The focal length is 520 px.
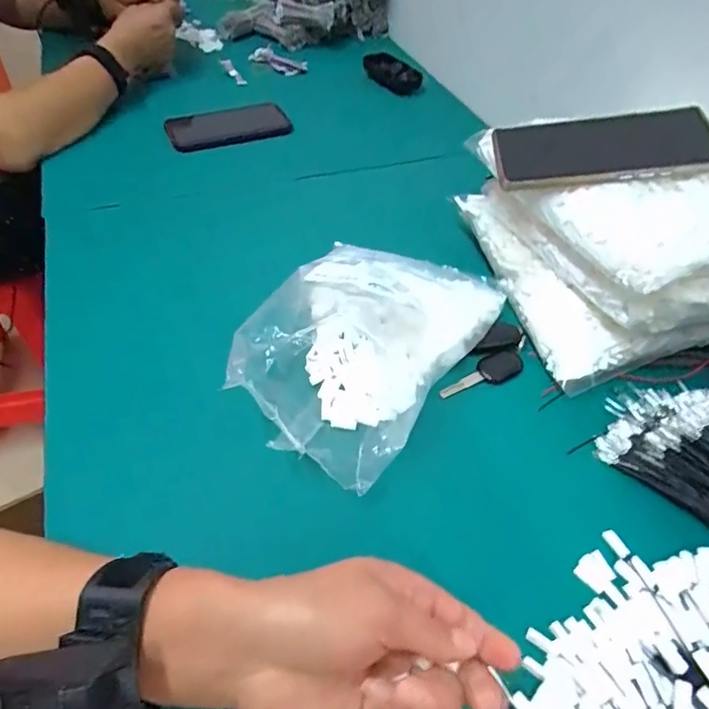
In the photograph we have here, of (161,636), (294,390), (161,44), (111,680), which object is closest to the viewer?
(111,680)

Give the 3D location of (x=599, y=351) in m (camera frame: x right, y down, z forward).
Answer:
(0.206, -0.002, 0.437)

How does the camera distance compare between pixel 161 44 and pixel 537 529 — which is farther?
pixel 161 44

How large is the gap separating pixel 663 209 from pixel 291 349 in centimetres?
29.3

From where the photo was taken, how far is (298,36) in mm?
1011

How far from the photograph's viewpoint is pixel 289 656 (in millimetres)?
231

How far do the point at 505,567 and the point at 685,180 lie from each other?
1.098ft

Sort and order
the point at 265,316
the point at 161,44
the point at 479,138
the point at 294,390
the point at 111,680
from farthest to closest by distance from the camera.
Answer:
1. the point at 161,44
2. the point at 479,138
3. the point at 294,390
4. the point at 265,316
5. the point at 111,680

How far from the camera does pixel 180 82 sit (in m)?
0.918

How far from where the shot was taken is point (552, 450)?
423 mm

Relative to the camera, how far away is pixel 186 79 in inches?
35.95

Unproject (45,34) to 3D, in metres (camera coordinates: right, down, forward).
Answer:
(-0.543, -0.563, 0.915)

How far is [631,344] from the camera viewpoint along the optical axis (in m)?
0.444

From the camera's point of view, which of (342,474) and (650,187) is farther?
(650,187)

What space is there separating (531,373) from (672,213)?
162 mm

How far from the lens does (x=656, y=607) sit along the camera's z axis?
1.055 feet

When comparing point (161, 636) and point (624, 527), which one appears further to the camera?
point (624, 527)

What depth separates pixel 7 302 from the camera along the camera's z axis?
936 mm

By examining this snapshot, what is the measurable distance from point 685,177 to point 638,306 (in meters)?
0.113

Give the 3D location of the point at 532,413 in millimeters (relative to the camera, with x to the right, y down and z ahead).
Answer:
(149, 50, 437)

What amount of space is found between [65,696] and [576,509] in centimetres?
35.1

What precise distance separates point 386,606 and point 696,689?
0.643 ft

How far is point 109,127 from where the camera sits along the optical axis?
2.365 ft
